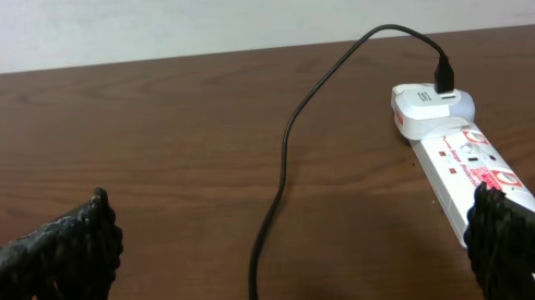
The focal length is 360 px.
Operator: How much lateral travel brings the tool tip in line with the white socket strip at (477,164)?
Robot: right: 0.162 m
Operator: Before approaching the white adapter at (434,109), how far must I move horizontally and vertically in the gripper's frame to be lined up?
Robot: right: 0.135 m / down: 0.071 m
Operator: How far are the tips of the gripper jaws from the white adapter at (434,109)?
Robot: approximately 0.272 m
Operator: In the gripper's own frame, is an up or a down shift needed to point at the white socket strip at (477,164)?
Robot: down
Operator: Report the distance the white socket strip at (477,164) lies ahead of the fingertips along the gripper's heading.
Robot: approximately 0.182 m
